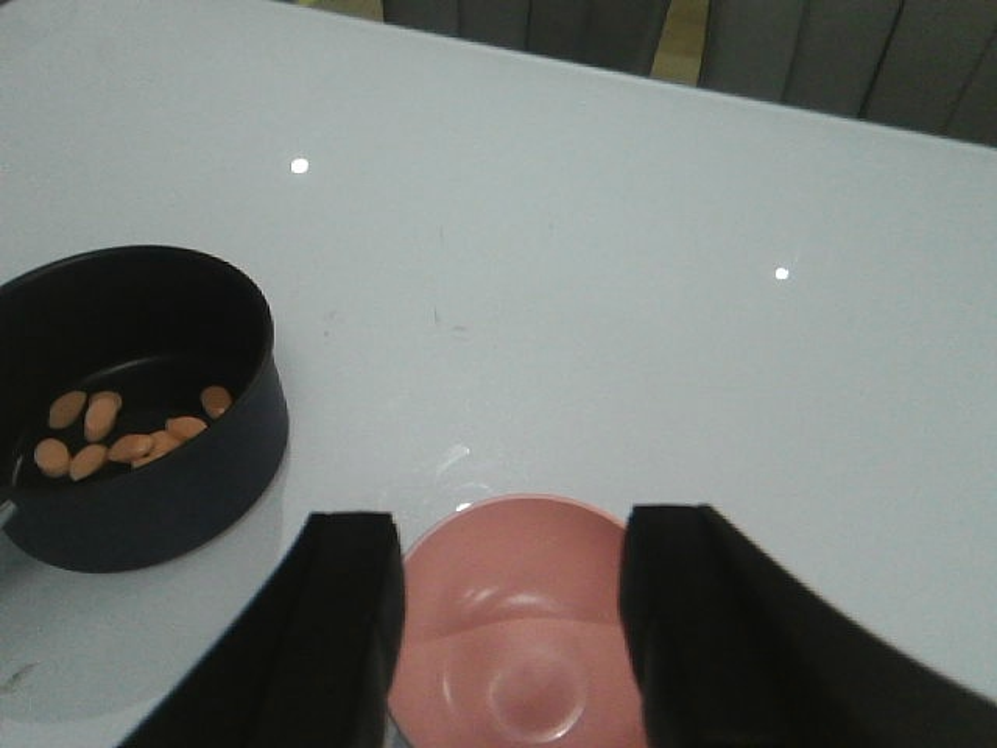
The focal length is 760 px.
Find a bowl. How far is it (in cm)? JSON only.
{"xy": [147, 323], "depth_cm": 48.4}
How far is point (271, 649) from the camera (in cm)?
8.3
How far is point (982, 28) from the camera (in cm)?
96.9
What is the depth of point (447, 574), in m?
0.378
